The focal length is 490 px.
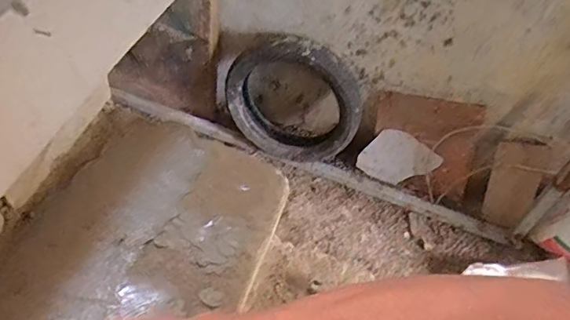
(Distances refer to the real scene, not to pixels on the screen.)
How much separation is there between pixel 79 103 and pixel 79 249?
18.3 cm

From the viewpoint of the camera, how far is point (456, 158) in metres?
1.731

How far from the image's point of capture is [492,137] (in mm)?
1626

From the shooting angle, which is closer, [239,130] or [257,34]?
[257,34]

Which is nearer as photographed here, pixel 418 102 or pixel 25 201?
pixel 25 201

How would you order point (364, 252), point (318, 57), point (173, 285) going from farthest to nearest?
point (364, 252)
point (318, 57)
point (173, 285)

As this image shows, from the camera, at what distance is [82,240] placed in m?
0.590

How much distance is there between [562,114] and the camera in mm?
1453

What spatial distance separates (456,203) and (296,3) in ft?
2.995

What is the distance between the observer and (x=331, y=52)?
62.83 inches

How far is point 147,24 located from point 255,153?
47.87 inches

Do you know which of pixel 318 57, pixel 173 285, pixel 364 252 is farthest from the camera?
pixel 364 252

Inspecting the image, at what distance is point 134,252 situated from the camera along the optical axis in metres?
0.585

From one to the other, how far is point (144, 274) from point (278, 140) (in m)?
1.280

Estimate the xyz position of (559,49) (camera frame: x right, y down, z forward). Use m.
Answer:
(0.762, -0.309, 1.361)

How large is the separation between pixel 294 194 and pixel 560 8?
3.383ft

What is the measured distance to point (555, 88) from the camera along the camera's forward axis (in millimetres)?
1426

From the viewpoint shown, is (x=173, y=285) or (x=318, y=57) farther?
(x=318, y=57)

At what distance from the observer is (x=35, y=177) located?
588 millimetres

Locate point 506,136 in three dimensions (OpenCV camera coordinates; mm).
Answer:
(727, -76, 1605)

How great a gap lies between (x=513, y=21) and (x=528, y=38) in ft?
0.226

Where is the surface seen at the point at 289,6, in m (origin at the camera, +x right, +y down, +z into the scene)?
(0.013, -0.479, 1.529)

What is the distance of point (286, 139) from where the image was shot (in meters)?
1.830
